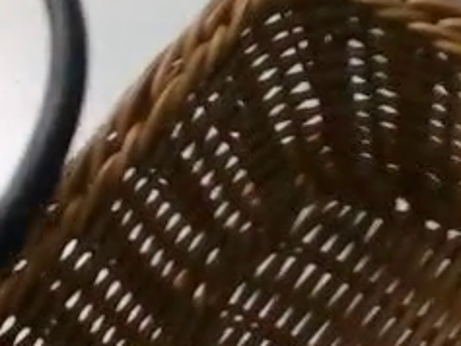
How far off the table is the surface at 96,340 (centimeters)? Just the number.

9.1

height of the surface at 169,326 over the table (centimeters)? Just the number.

7.1

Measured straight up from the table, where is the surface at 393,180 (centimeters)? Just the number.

7.1

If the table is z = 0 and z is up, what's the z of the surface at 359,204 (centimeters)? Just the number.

6.1

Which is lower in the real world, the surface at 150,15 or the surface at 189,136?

surface at 150,15

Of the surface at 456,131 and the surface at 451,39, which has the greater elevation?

surface at 451,39

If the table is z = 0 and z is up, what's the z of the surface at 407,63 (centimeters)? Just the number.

12.5

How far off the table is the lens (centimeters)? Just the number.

39.4

